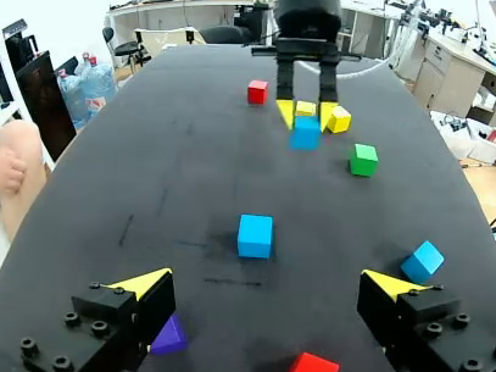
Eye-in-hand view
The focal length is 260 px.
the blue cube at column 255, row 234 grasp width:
1.2 inches
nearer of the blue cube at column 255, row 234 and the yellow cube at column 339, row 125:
The blue cube
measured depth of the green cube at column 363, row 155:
12.4 inches
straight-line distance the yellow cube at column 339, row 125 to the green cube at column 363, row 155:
3.5 inches
